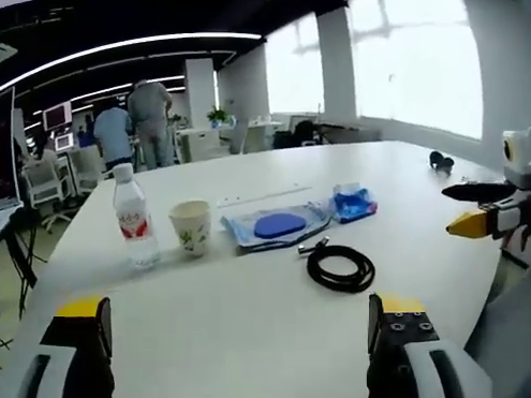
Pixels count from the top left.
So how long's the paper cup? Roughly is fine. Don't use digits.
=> ninety-five millimetres
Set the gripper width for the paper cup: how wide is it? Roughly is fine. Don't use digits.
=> fifty-seven millimetres
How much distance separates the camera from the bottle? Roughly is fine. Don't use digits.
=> three hundred nineteen millimetres
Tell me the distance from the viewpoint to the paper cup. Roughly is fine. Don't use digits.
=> three hundred sixty-four millimetres
